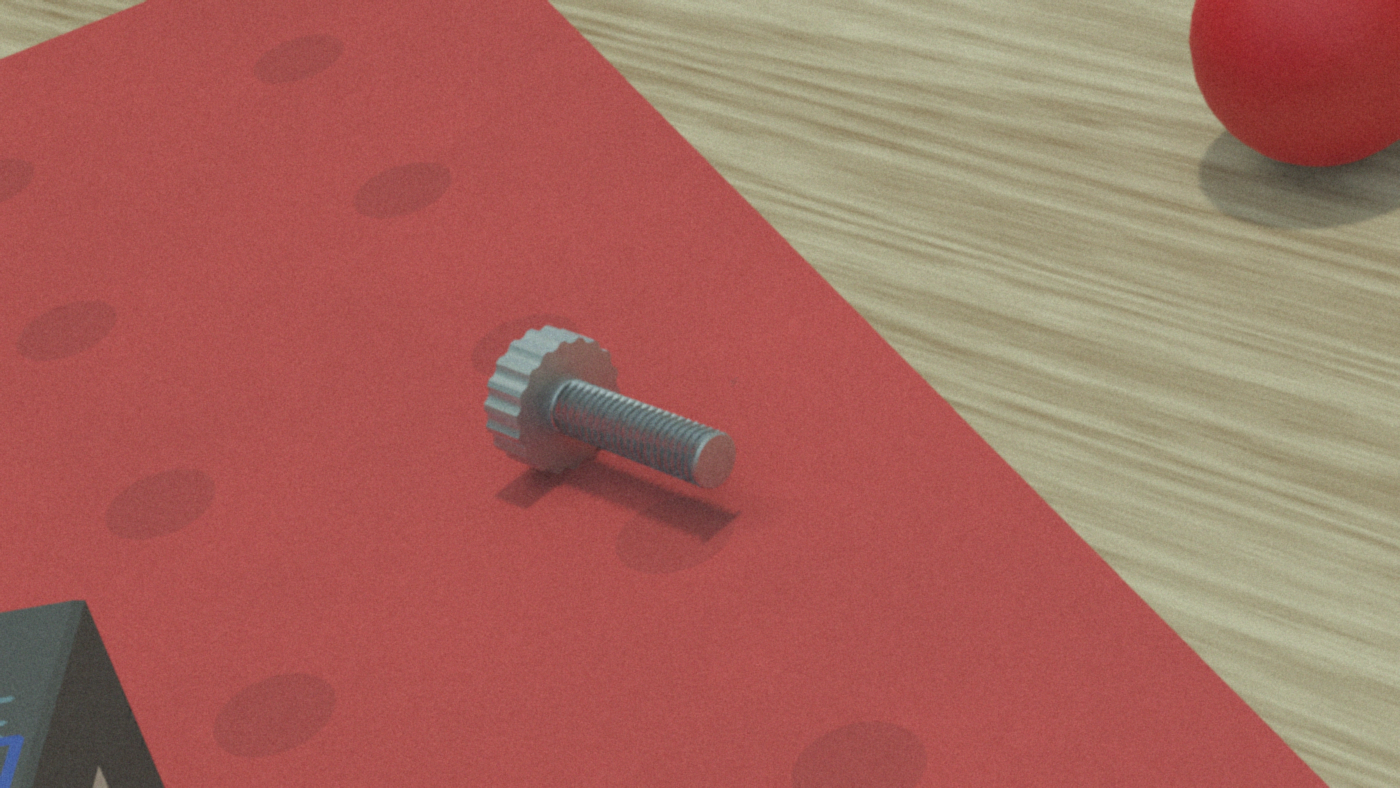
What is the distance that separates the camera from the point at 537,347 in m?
0.452

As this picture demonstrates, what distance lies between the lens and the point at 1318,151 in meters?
0.467

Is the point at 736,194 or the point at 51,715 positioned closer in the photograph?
the point at 51,715

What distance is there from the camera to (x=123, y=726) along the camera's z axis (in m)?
0.338

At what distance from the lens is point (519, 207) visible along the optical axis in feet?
1.711

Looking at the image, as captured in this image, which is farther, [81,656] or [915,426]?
[915,426]

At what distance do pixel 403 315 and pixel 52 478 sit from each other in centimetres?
5.7

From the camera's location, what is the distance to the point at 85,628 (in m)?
0.332

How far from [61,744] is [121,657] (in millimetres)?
129

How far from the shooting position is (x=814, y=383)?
0.463 meters

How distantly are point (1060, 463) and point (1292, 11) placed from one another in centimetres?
7.3

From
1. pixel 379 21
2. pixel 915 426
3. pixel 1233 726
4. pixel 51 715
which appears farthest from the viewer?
pixel 379 21

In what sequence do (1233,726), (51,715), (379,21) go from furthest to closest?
(379,21) > (1233,726) > (51,715)

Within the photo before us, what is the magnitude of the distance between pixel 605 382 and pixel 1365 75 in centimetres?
11.2

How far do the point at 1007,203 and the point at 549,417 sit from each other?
0.082 m

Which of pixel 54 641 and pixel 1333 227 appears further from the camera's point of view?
pixel 1333 227

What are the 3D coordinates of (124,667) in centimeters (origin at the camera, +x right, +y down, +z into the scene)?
(-7.7, 3.6, 44.6)

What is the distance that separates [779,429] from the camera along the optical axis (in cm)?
45.6

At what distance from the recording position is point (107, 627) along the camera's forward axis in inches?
17.89

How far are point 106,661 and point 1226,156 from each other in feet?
0.699

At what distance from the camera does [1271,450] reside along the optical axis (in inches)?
16.88

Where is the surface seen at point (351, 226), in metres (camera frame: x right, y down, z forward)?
(-0.055, -0.026, 0.529)

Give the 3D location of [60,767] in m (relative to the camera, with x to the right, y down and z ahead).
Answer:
(-0.061, 0.036, 0.319)
